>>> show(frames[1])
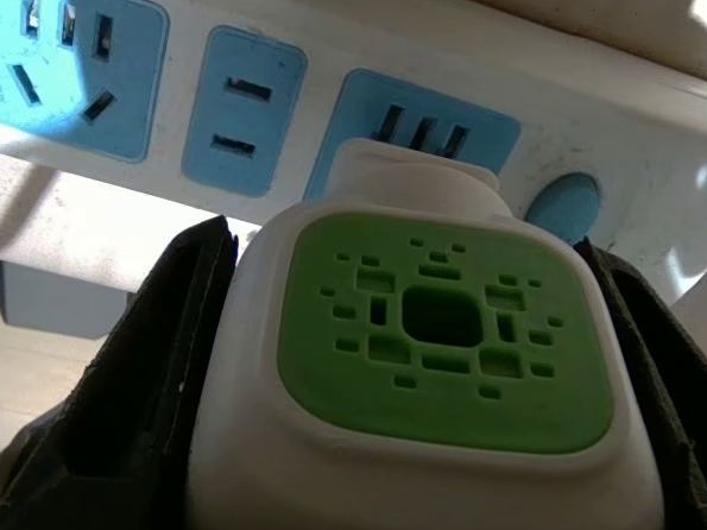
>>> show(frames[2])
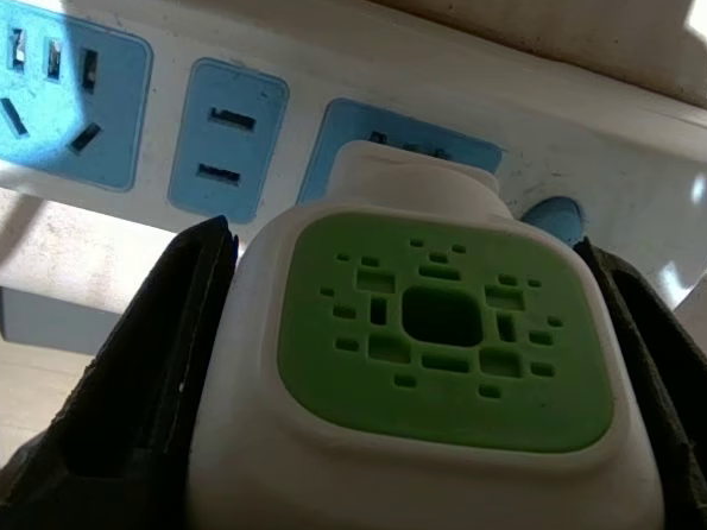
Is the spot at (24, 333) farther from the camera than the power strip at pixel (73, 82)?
Yes.
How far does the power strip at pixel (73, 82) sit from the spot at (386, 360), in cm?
10.1
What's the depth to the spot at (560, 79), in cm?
16.2
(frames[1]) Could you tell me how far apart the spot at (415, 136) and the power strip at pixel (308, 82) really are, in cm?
2.4
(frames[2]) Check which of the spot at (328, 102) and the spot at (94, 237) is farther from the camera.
spot at (94, 237)
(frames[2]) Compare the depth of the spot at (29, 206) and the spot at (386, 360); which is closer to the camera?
spot at (386, 360)
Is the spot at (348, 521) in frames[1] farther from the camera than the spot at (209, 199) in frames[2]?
No.
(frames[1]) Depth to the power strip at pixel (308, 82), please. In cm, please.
15.1
